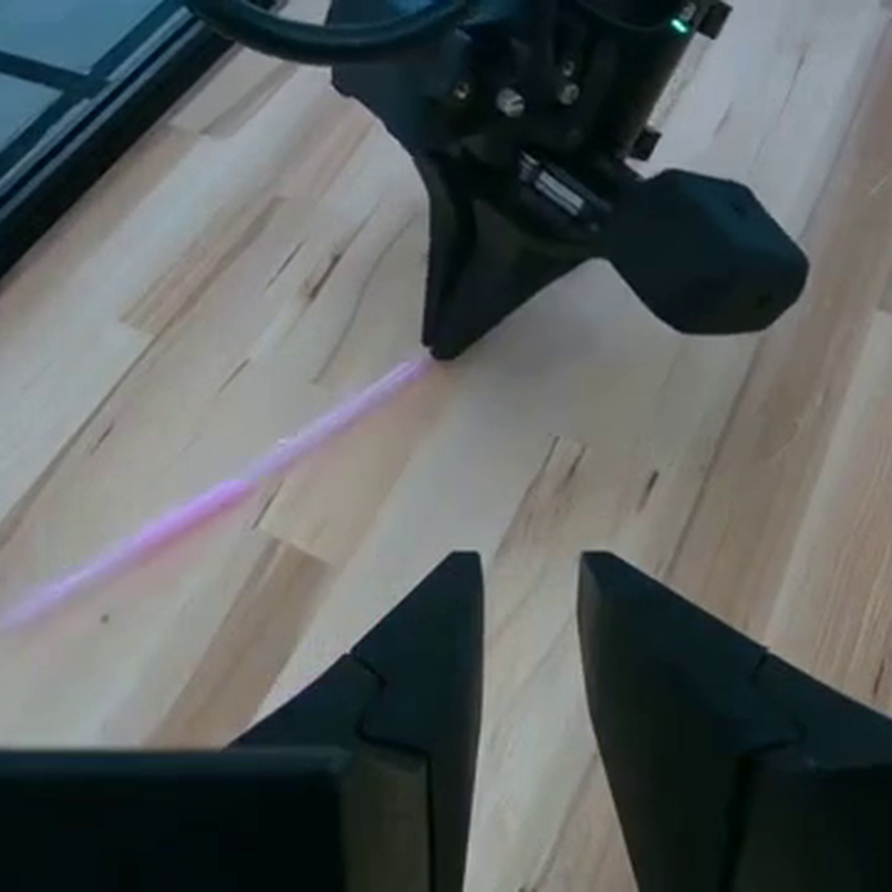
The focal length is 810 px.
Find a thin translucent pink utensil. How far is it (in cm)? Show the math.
Location: (221, 496)
Endpoints: (4, 628), (432, 363)
Apparent size = √((432 - 4)² + (628 - 363)²) = 503 px
Actual size ≈ 18.3 cm
Depth = focal length × actual size / apparent size = 810 × 18.3 / 503 = 29.5 cm
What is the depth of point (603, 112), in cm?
24.1
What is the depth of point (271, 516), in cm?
29.2
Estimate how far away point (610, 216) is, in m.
0.239
